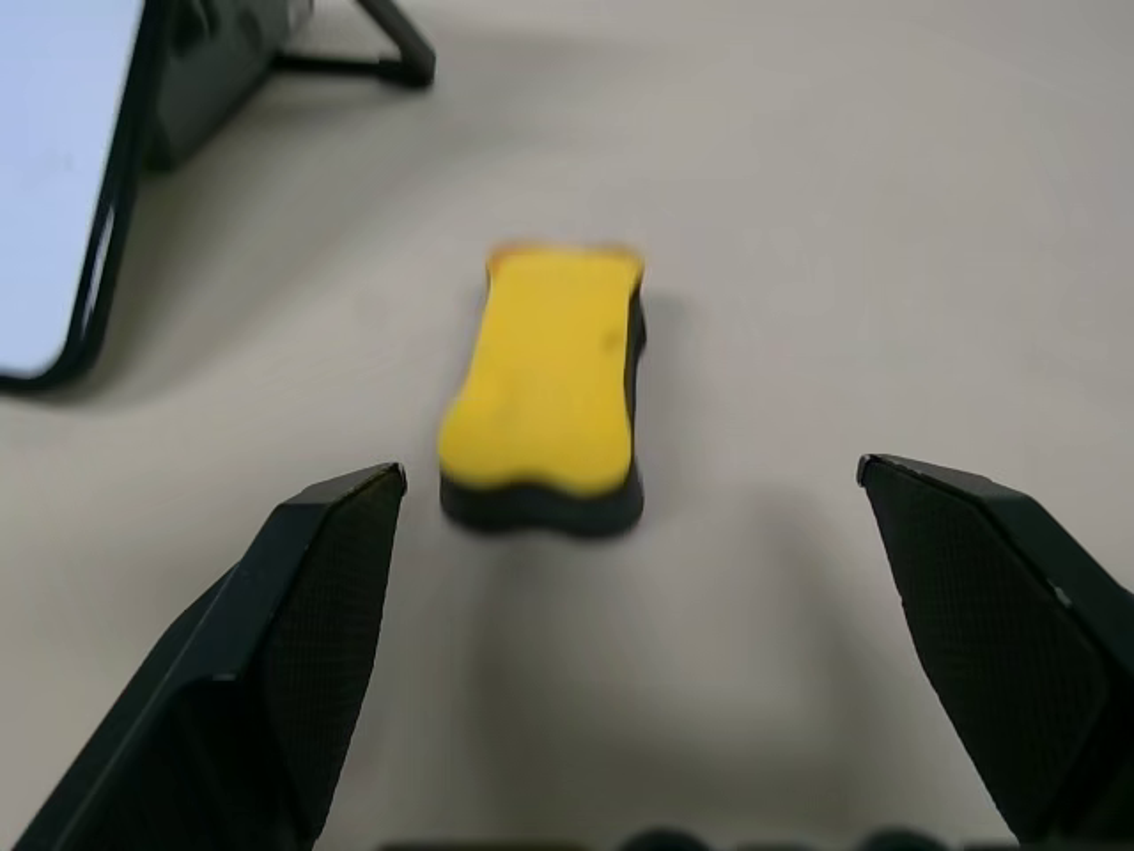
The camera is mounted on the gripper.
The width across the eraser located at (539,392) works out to 3 centimeters.
